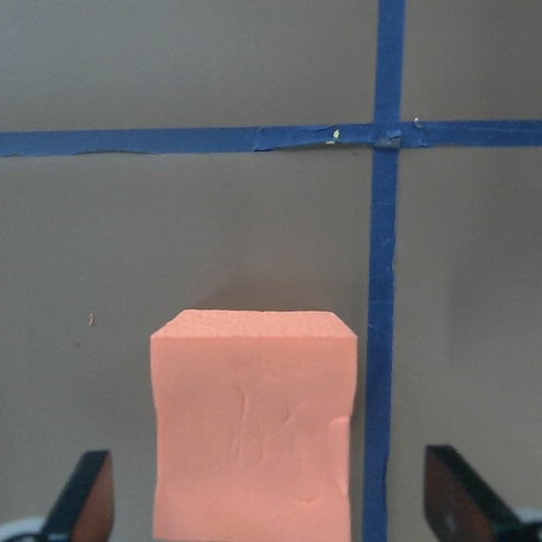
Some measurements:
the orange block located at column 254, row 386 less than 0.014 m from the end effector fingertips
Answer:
No.
